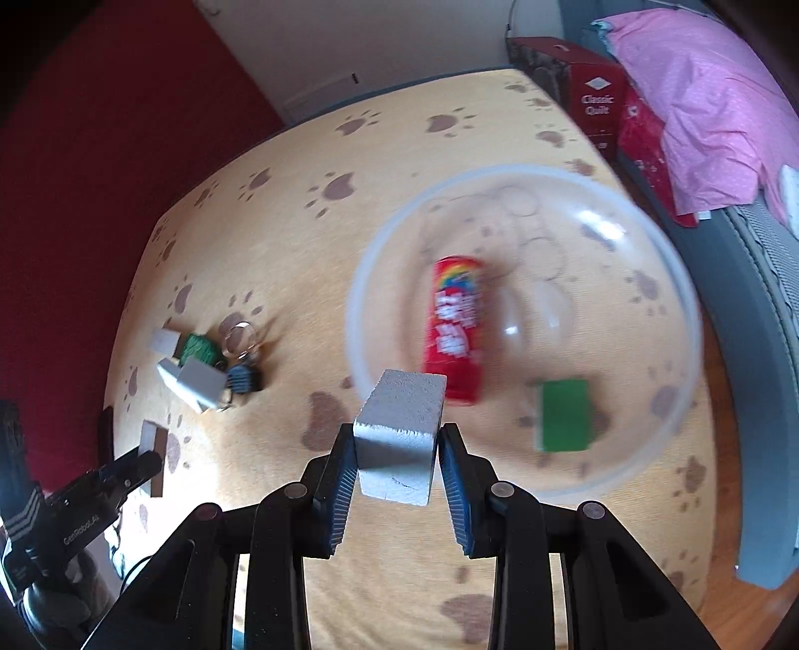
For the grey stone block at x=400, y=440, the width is 3.0 cm.
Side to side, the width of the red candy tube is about 3.0 cm.
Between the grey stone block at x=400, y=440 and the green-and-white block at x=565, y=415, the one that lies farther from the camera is the green-and-white block.
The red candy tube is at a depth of 17.1 cm.
